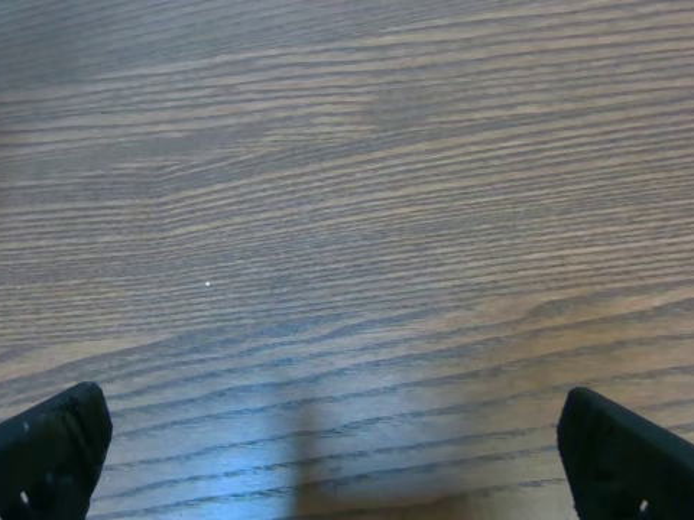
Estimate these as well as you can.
What is the distance between the camera and the spot at pixel <70, 250>? Answer: 226 mm
Please give distance of the spot at pixel <302, 130> from the spot at pixel <42, 322>. Answer: 154 mm
So how far away from us is the spot at pixel <509, 392> in this picture? Answer: 180 mm
Estimate the camera's range to the spot at pixel <120, 373>. Answer: 198 mm
